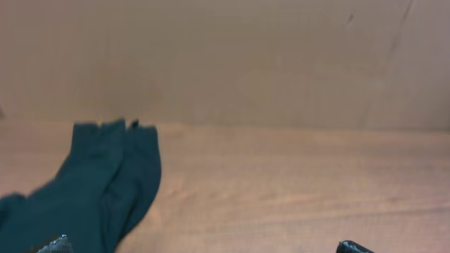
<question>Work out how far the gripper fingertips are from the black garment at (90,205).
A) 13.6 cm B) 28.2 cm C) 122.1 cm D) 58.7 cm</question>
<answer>B) 28.2 cm</answer>
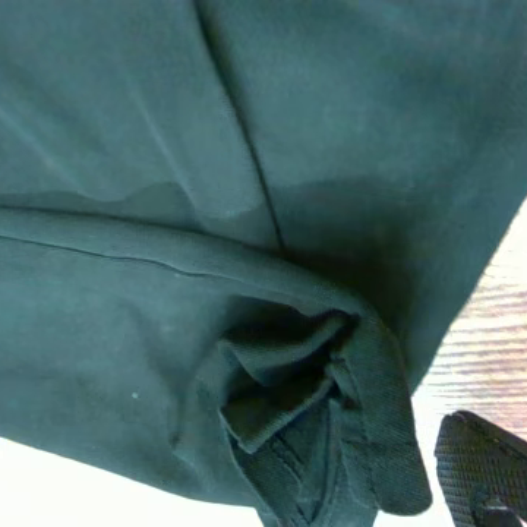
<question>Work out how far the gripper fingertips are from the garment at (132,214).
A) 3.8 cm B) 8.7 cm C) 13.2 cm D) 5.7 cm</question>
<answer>C) 13.2 cm</answer>
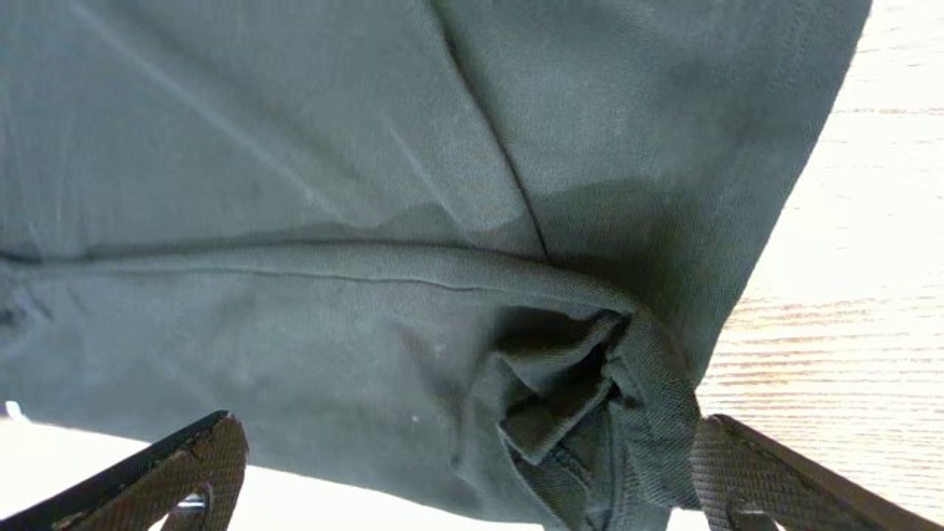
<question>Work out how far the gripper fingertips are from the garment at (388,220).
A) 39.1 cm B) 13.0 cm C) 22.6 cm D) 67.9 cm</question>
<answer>B) 13.0 cm</answer>
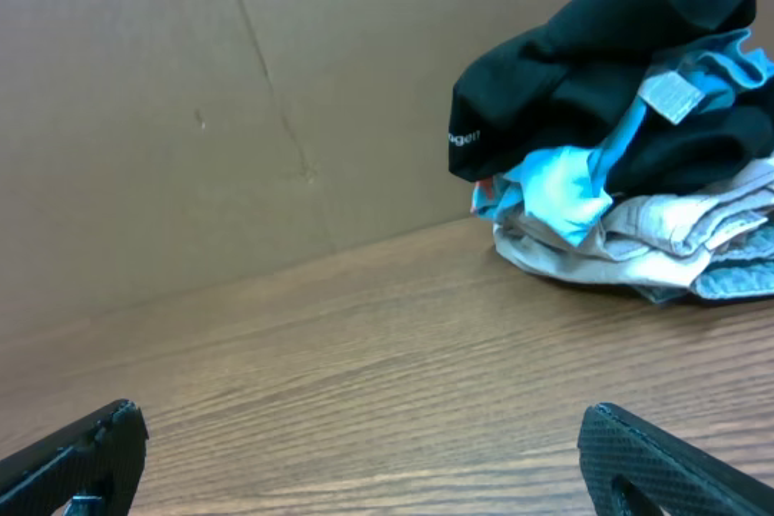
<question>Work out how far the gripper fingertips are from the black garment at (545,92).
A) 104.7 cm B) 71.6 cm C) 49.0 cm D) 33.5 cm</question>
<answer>D) 33.5 cm</answer>
